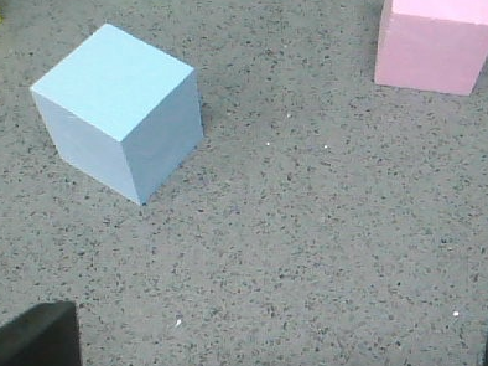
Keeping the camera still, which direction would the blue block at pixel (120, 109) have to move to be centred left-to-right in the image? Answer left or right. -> right
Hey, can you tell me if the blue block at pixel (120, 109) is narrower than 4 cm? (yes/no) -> no
